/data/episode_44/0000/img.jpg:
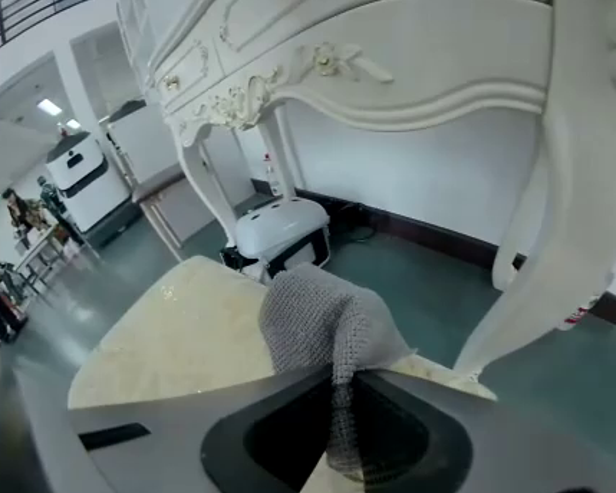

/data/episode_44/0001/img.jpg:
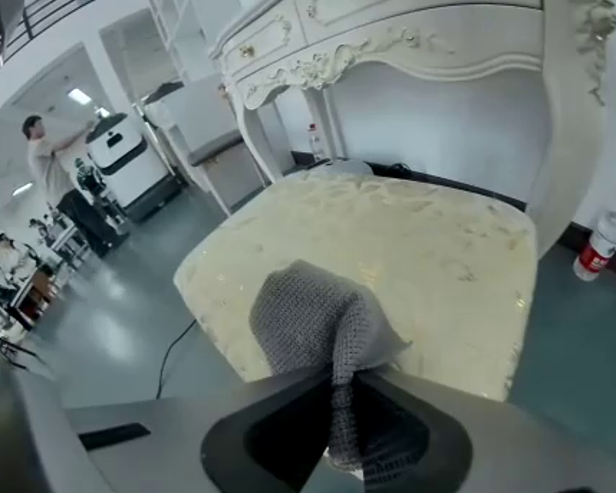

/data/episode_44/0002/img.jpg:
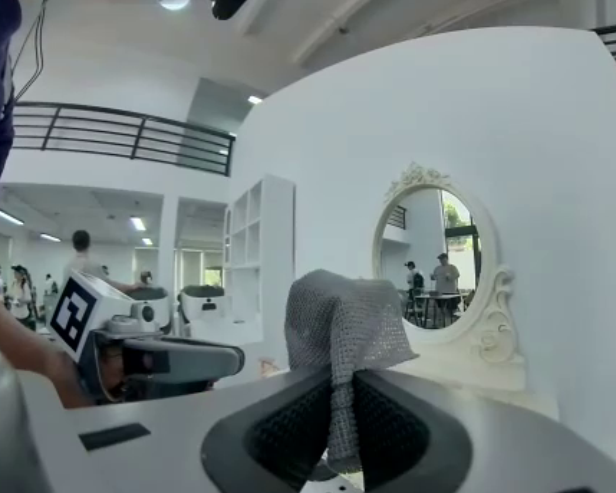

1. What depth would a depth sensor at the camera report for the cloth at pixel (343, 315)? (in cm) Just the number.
10.3
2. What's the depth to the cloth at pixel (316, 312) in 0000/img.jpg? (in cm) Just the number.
10.9
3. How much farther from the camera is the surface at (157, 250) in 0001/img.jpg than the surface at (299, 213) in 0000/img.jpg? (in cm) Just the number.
73.9
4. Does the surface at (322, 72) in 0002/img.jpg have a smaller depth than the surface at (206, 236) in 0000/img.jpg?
No
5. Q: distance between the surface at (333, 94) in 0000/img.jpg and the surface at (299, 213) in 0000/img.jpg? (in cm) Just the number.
51.6
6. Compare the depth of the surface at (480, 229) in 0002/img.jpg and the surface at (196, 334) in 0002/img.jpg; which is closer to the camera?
surface at (480, 229) in 0002/img.jpg
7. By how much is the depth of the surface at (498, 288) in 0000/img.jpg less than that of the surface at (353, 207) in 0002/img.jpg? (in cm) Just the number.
58.8
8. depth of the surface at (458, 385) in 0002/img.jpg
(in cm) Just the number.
46.3
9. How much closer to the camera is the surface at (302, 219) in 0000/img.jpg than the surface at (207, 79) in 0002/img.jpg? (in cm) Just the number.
289.0
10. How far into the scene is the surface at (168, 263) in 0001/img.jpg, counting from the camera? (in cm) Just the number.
120.6
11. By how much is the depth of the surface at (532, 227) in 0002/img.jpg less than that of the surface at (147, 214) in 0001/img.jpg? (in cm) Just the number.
160.8
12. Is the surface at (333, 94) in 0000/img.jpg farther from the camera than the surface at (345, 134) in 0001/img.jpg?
No
